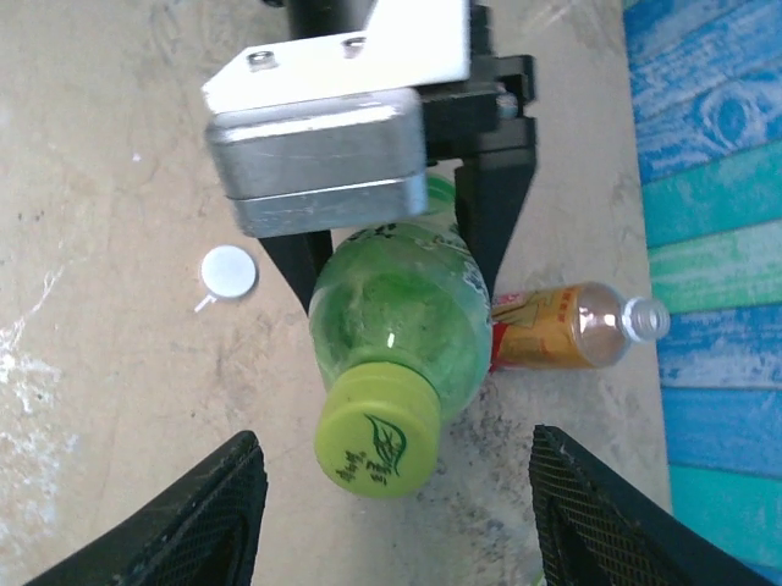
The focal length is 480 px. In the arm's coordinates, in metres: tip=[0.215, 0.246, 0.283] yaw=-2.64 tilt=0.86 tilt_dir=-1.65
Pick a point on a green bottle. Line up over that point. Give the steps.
Green bottle: at (397, 305)
Spot straight below the gripper: (363, 445)
Offset right in the image ≈ 0.018 m
Offset up in the image ≈ 0.036 m
Image right, in the arm's axes = (cos(yaw), sin(yaw)) = (cos(-2.64), sin(-2.64)) = (-0.877, -0.481)
Image up, in the arm's axes = (-sin(yaw), cos(yaw)) = (0.481, -0.877)
Move = offset right · image right + offset up · image up = 0.018 · (-0.877, -0.481) + 0.036 · (0.481, -0.877) = (0.002, -0.040) m
Target = tip + move = (0.215, 0.246) + (0.002, -0.040) = (0.217, 0.206) m
Distance to move = √(0.002² + (-0.040)²) = 0.040 m
Lined up already (within 0.02 m)? 0.040 ≥ 0.02, so no
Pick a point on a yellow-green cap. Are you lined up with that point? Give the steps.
Yellow-green cap: at (378, 431)
Spot straight below the gripper: (363, 445)
Offset right in the image ≈ 0.003 m
Offset up in the image ≈ 0.003 m
Image right, in the arm's axes = (cos(yaw), sin(yaw)) = (cos(-2.64), sin(-2.64)) = (-0.877, -0.481)
Image up, in the arm's axes = (-sin(yaw), cos(yaw)) = (0.481, -0.877)
Move = offset right · image right + offset up · image up = 0.003 · (-0.877, -0.481) + 0.003 · (0.481, -0.877) = (-0.001, -0.004) m
Target = tip + move = (0.215, 0.246) + (-0.001, -0.004) = (0.214, 0.242) m
Distance to move = √((-0.001)² + (-0.004)²) = 0.004 m
Lined up (within 0.02 m)? 0.004 < 0.02, so yes
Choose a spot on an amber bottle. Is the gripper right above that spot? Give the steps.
Amber bottle: at (562, 327)
Spot straight below the gripper: (363, 445)
Offset right in the image ≈ 0.232 m
Offset up in the image ≈ 0.054 m
Image right, in the arm's axes = (cos(yaw), sin(yaw)) = (cos(-2.64), sin(-2.64)) = (-0.877, -0.481)
Image up, in the arm's axes = (-sin(yaw), cos(yaw)) = (0.481, -0.877)
Move = offset right · image right + offset up · image up = 0.232 · (-0.877, -0.481) + 0.054 · (0.481, -0.877) = (-0.177, -0.159) m
Target = tip + move = (0.215, 0.246) + (-0.177, -0.159) = (0.038, 0.087) m
Distance to move = √((-0.177)² + (-0.159)²) = 0.238 m
Lined up (within 0.02 m)? 0.238 ≥ 0.02, so no
